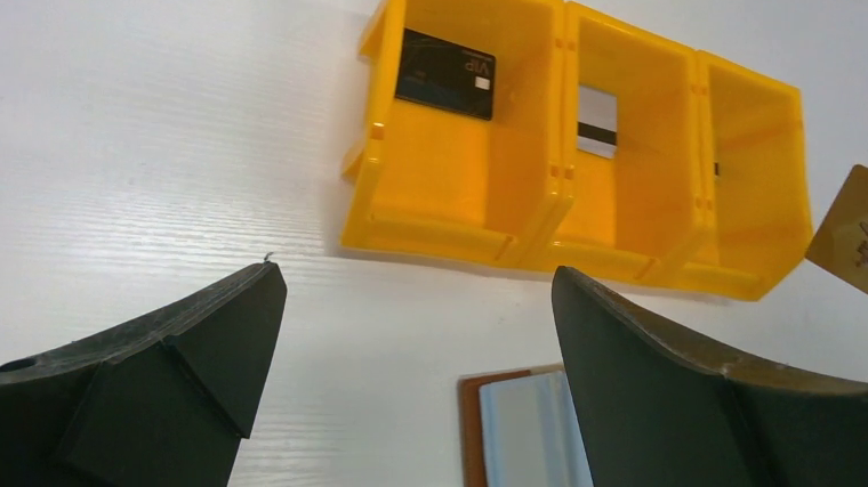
Along the gripper's pointing direction, would the tan-gold credit card @ x=860, y=244 lie beyond a 5cm advance?
Yes
Does the black card @ x=447, y=73 appear on the right-hand side relative to the gripper?
Yes
Please report the distance between the lens and the black card @ x=447, y=73. (in cm) A rough figure will do. Tell me briefly.
Close to 37cm.
